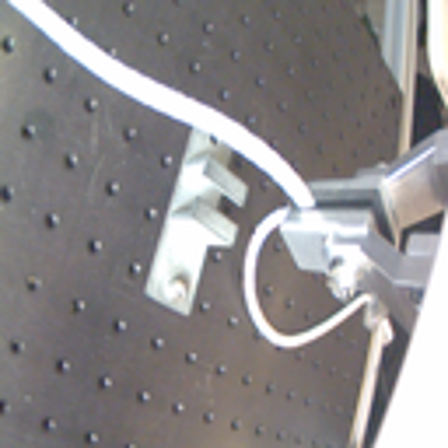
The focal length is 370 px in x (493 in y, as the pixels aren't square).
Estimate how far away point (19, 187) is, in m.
0.16
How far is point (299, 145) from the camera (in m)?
0.28
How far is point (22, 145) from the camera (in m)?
0.16
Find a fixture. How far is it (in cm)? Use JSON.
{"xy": [194, 229], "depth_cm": 20.3}
